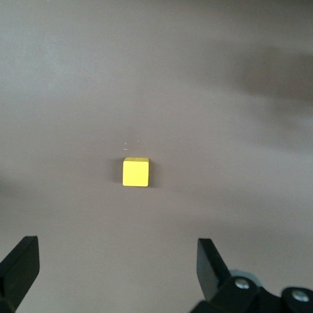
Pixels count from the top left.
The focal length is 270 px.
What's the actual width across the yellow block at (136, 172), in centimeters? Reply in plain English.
For the yellow block at (136, 172), the width is 5.3 cm.
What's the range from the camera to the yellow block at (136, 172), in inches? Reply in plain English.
The camera is separated from the yellow block at (136, 172) by 20.7 in.
